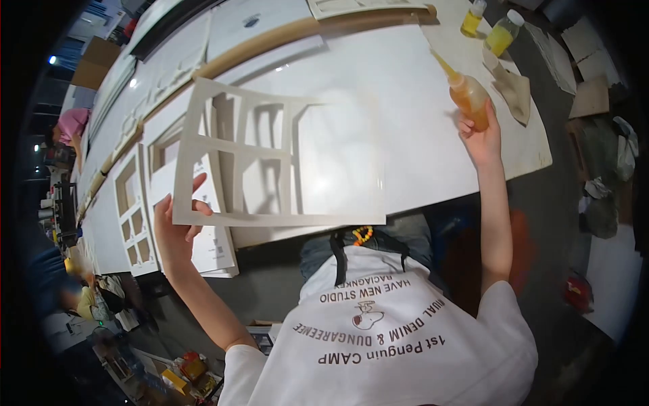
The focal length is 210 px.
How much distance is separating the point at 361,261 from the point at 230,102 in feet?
1.619

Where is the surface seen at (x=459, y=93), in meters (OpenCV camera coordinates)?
(0.184, -0.160, 0.230)

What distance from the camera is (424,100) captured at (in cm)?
34.8

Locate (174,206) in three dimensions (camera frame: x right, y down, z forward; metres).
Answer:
(-0.213, 0.004, 0.219)

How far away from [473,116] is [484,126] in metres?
0.032

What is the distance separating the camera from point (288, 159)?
0.370 metres

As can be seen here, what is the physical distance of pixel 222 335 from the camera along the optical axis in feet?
0.922

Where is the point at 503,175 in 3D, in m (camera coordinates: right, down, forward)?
(0.301, -0.049, 0.273)

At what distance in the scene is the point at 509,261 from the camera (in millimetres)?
274

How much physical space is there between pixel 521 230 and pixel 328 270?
86.2cm

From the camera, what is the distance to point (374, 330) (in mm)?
228

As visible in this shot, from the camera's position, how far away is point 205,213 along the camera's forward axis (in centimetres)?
24.0

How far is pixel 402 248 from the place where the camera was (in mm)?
403

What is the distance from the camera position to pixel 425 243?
1.425 feet

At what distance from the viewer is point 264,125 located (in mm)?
410

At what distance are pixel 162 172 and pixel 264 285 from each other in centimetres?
113.5

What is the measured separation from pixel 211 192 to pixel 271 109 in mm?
218

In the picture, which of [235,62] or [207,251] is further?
[235,62]

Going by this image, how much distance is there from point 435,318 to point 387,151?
290mm
